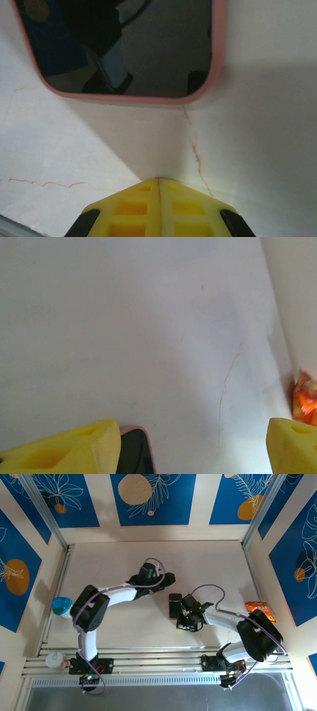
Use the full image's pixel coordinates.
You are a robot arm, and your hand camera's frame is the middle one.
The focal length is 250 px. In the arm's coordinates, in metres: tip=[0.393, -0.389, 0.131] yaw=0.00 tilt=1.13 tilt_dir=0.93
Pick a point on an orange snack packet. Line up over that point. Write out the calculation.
Orange snack packet: at (310, 401)
Where the gripper would land: (58, 432)
Error right in the image: about 0.422 m
Error up in the image: about 0.052 m
Image right, in the arm's axes = (cos(yaw), sin(yaw)) = (cos(0.00), sin(0.00)) = (1.000, 0.000)
Image up, in the arm's axes = (-sin(yaw), cos(yaw)) = (0.000, 1.000)
Move = error right * image right + error up * image up = 0.422 * (1.000, 0.000) + 0.052 * (0.000, 1.000) = (0.422, 0.052) m
New position = tip + move = (0.393, -0.389) + (0.422, 0.052) = (0.815, -0.337) m
Length of the move = sqrt(0.422^2 + 0.052^2) = 0.425 m
Lined up to begin with (within 0.02 m)? 0.425 >= 0.02, so no
